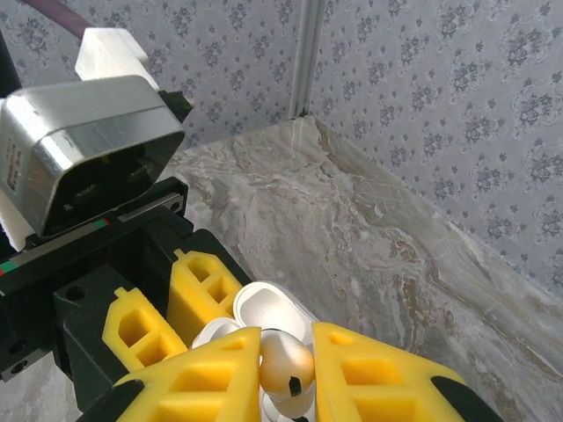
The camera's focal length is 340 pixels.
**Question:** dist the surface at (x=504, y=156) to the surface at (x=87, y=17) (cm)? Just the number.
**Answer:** 69.4

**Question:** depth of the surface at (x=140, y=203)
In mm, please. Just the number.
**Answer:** 155

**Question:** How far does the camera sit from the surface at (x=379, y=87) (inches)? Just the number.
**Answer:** 27.3

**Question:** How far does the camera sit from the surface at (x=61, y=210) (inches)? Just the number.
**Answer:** 3.7

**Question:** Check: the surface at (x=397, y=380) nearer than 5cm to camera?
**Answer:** no

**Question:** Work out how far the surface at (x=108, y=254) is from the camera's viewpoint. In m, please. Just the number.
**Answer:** 0.135

